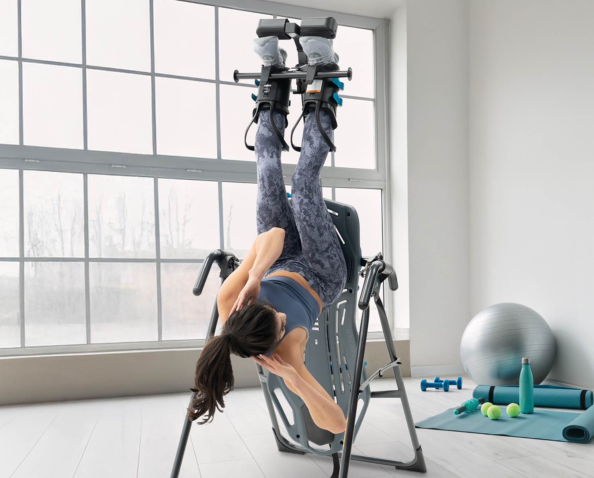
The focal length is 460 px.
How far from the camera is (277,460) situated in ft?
7.14

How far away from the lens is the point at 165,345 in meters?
3.61

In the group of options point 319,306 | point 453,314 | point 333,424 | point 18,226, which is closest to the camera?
point 333,424

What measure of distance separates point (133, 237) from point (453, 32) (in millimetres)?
3330

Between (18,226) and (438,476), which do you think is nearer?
(438,476)

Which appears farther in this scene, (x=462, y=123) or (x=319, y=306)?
(x=462, y=123)

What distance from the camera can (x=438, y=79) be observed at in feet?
13.7

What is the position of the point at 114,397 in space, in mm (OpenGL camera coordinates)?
(-1295, -1128, -3303)

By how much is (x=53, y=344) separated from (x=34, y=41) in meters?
2.27

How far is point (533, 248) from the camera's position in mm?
3545

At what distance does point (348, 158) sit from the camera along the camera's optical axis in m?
4.30

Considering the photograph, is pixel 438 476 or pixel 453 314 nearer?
pixel 438 476

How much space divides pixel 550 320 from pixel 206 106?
315 centimetres

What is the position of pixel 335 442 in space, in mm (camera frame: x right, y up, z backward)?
(162, -859, -1960)

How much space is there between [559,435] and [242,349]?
184 cm

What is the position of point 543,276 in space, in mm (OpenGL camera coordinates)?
(1834, -277, -3459)

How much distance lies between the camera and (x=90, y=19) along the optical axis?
3.62 metres

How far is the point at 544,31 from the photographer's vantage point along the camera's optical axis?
349 centimetres

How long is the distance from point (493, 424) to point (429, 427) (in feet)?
1.16

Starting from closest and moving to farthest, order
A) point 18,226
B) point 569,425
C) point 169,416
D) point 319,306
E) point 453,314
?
1. point 319,306
2. point 569,425
3. point 169,416
4. point 18,226
5. point 453,314

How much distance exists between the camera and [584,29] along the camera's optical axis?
3168 mm

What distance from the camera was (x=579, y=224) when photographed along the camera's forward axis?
3195 mm

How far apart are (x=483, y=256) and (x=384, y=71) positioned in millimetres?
1914
